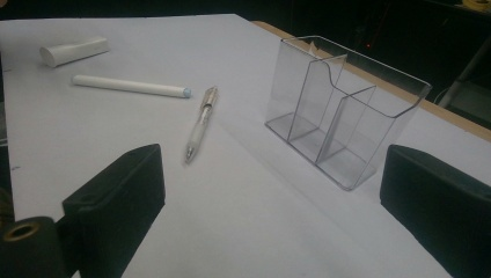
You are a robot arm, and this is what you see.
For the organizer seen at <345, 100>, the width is 13 centimeters.
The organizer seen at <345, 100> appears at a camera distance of 20 centimeters.
